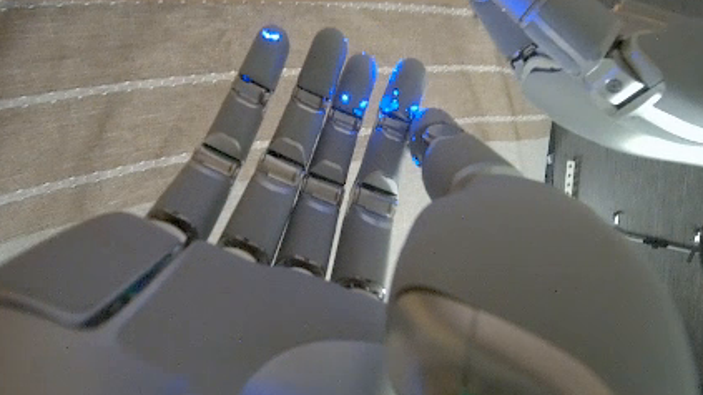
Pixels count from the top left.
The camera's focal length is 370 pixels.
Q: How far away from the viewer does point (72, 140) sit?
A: Estimated at 48.7 cm.
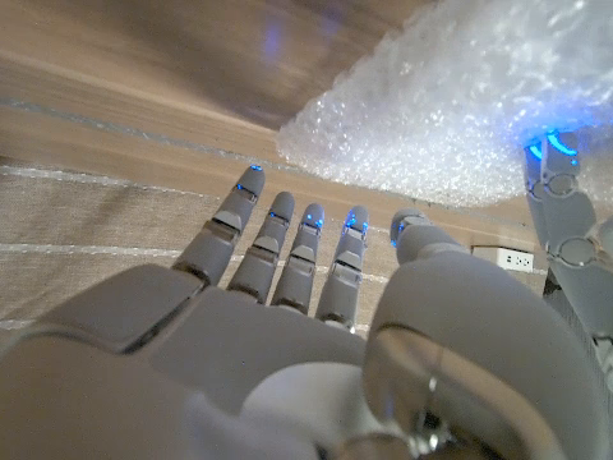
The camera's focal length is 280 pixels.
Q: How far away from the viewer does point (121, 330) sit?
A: Estimated at 5.8 cm.
